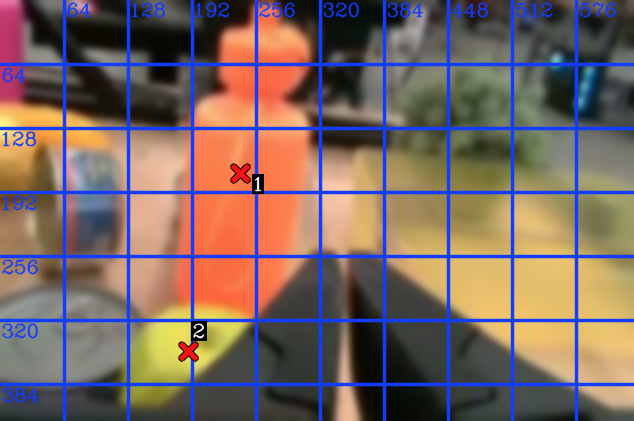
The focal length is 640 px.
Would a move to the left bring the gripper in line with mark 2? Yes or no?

Yes

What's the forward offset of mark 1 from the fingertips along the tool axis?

226 mm

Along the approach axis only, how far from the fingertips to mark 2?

142 mm

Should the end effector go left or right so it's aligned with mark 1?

Left

